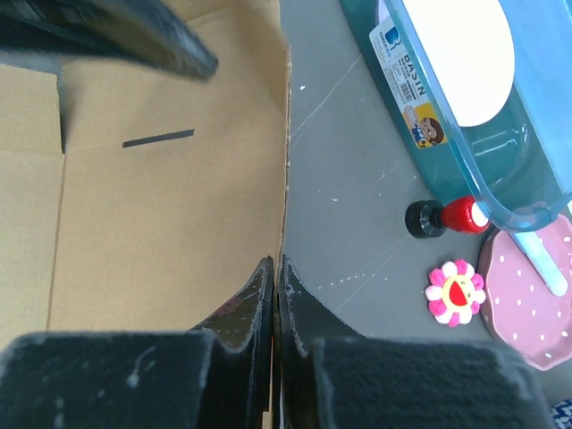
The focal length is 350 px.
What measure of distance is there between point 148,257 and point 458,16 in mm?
436

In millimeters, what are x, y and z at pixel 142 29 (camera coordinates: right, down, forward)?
(-37, -48, 89)

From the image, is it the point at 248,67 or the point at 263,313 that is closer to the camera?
the point at 263,313

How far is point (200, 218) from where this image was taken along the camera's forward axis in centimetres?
19.1

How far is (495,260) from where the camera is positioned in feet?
1.336

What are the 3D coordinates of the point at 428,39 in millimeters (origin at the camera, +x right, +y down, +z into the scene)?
(163, -203, 396)

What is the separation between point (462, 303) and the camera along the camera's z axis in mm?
372

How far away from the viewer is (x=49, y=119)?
0.759 ft

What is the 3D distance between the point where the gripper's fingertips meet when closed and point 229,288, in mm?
41

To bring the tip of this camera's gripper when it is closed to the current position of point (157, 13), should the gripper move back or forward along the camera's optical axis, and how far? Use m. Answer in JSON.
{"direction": "back", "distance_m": 0.059}

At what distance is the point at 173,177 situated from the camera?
0.665ft

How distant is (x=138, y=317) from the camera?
0.201 m

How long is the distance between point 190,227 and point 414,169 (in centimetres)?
27.7

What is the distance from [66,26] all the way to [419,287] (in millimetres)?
367

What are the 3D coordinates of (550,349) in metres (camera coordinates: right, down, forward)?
(0.328, 0.163, 0.428)

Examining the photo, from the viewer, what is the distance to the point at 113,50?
4.08 inches

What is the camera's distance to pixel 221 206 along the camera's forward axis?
0.187 meters

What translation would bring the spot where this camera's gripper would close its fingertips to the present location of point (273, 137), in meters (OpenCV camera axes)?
(-0.002, -0.061, 0.029)

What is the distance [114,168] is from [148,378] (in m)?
0.219

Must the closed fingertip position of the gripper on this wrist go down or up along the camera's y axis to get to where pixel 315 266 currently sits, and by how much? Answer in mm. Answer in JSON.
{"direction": "down", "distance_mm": 26}

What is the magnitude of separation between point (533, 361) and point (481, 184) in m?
0.251

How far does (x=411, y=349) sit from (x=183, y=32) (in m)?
0.101

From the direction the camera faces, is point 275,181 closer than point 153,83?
Yes

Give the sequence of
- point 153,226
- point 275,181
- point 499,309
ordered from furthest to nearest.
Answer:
1. point 499,309
2. point 153,226
3. point 275,181

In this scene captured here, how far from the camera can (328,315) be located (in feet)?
0.291

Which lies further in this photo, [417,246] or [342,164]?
[417,246]

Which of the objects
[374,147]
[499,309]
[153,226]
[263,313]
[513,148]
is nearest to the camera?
[263,313]
